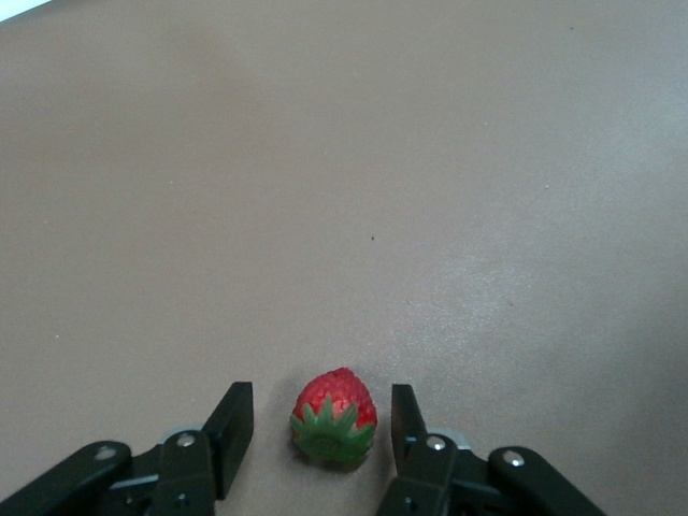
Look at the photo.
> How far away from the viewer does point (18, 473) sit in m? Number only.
0.158
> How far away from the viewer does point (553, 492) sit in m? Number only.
0.094
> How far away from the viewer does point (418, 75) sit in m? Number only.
0.267
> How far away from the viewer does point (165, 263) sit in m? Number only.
0.202
